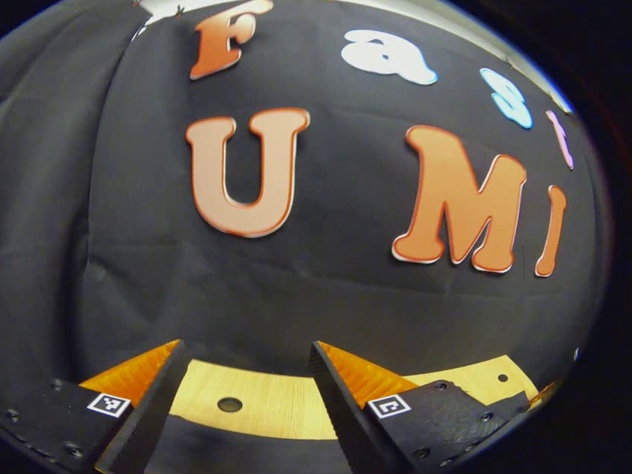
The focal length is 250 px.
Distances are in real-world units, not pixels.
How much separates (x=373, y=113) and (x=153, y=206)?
533mm

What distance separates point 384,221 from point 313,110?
0.283 metres

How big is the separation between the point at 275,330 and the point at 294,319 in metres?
0.059

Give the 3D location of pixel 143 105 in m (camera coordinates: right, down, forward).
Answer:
(-0.385, -0.384, 0.393)

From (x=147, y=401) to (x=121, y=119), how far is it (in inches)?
26.01

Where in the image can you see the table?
(265, 409)

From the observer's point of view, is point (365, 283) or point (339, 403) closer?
point (339, 403)

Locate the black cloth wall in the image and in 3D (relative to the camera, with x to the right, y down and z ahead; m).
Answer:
[145, 270], at (-0.413, 0.093, 0.477)

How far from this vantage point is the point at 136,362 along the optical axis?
84 mm

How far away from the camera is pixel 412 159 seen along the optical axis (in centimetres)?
43.5

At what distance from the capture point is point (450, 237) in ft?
1.462

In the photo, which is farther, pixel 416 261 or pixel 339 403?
pixel 416 261

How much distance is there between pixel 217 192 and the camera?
18.40 inches

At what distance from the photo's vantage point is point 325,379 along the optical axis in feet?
0.366

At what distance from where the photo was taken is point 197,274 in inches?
19.69

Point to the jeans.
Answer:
(243, 457)

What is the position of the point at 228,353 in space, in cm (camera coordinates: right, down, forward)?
(-21.1, 35.2, 53.6)

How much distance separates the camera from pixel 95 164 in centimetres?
38.5

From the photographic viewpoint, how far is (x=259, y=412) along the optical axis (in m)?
0.399
